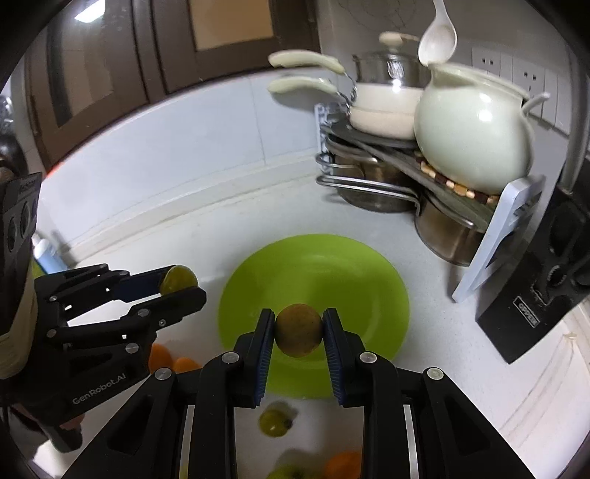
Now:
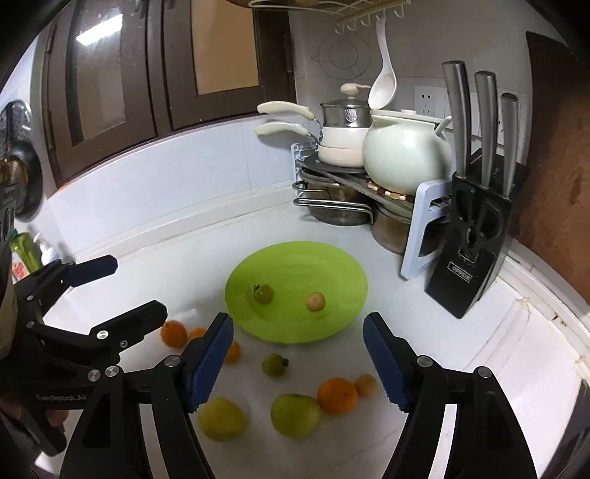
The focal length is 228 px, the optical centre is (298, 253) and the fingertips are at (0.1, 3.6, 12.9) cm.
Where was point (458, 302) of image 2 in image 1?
[514, 345]
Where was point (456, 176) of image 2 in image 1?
[559, 188]
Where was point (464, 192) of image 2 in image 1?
[569, 217]
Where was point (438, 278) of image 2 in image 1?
[498, 310]
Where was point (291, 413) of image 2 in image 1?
out of view
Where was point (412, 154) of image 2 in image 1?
[491, 135]
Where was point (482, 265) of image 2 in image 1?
[555, 312]
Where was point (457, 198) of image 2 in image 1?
[555, 221]
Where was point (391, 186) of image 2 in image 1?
[456, 175]
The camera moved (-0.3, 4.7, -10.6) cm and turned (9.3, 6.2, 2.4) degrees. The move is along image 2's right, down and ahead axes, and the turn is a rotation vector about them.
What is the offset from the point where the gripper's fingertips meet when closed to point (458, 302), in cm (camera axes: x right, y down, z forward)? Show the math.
In image 1: (514, 345)
Lens distortion: too large to triangulate
Depth ~ 26.4 cm
Right of the camera ~ 23.2 cm
Down from the camera ~ 7.2 cm
From the fingertips = (right, down, depth) - fingertips = (23.2, 7.2, 26.4) - (0.1, 3.6, 12.9) = (23.1, 3.6, 13.5) cm
Would the fingertips close on that exact spot? no
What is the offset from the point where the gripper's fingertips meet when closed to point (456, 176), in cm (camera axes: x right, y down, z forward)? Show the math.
In image 1: (559, 188)
Lens distortion: too large to triangulate
Depth ~ 20.6 cm
Right of the camera ~ 18.2 cm
Down from the camera ~ -8.9 cm
From the fingertips = (right, down, depth) - fingertips = (18.2, -8.9, 20.6) - (0.1, 3.6, 12.9) = (18.1, -12.5, 7.7) cm
Would the fingertips close on that exact spot? no
